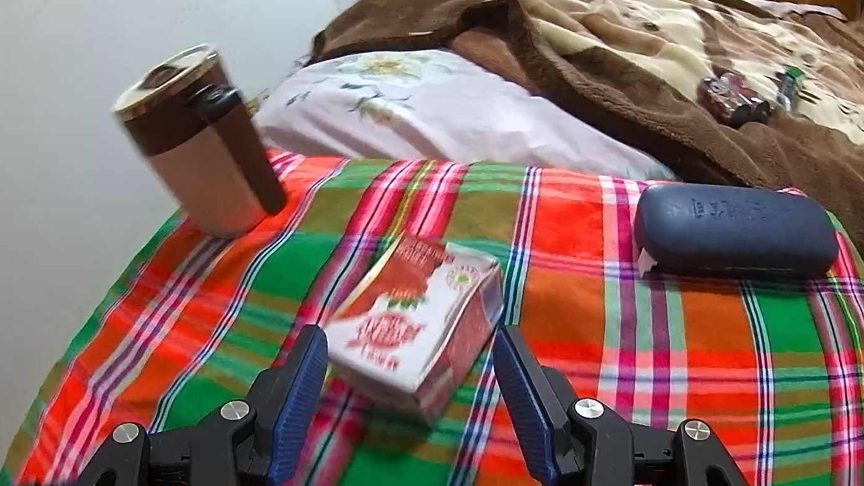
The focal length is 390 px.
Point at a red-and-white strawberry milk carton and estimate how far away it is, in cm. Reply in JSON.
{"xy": [407, 337], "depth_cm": 13.3}
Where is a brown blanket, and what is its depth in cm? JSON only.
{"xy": [609, 62], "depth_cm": 46.3}
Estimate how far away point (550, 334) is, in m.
0.153
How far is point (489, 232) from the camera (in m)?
0.205
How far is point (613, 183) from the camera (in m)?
0.209
